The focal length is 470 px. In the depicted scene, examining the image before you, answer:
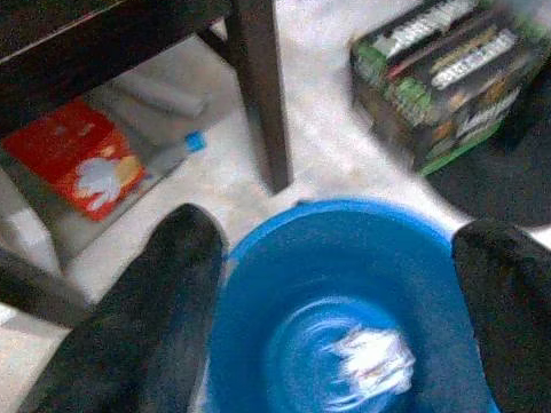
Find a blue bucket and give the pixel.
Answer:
(282,282)

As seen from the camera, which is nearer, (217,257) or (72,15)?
(217,257)

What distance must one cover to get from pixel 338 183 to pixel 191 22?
409 millimetres

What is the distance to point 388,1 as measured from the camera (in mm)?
873

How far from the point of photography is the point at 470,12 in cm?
65.1

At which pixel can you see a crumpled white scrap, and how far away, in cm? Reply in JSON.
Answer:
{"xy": [371, 362], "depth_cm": 59.9}

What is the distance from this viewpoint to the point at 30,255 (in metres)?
0.554

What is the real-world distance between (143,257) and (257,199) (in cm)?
65.8

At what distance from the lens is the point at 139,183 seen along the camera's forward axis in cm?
75.0

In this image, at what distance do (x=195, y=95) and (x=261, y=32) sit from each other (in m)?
0.399

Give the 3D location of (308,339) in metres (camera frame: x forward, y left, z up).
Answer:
(0.622, -0.045, -0.180)

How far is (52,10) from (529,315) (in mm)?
335

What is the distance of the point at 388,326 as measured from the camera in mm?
616

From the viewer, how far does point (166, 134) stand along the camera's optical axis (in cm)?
80.1

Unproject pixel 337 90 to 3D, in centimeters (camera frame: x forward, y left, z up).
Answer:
(80.5, -10.9, 20.1)

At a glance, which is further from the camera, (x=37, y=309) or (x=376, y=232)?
(x=37, y=309)

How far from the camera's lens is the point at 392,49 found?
25.30 inches

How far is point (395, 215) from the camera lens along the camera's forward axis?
42.9 centimetres

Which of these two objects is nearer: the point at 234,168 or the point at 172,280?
the point at 172,280
